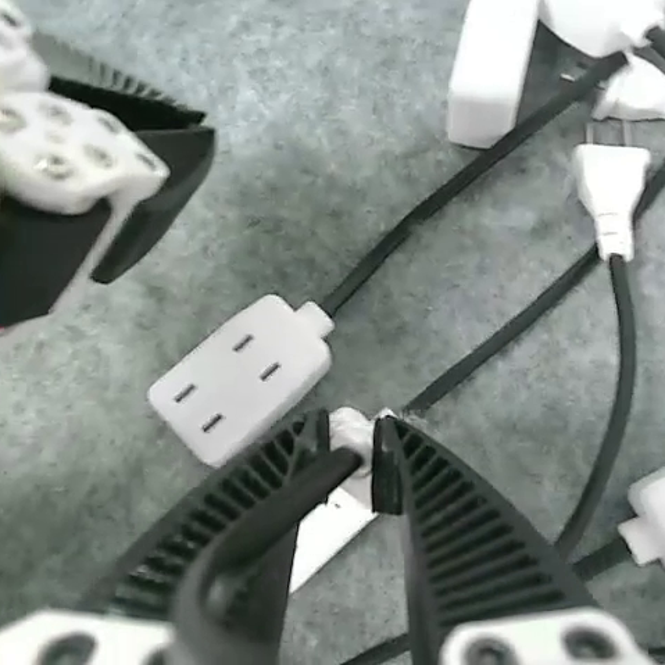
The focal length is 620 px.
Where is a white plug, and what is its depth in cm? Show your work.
Pixel: (497, 36)
Edges: (455, 62), (524, 77)
Span in pixels = sqrt((524 - 455)^2 + (77 - 62)^2) = 71 px
Real span: about 2.1 cm
Distance = focal length * real span / span in pixels = 620 * 2.1 / 71 = 18.3 cm
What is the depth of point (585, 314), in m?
0.200
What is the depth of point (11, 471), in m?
0.200
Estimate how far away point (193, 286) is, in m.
0.211
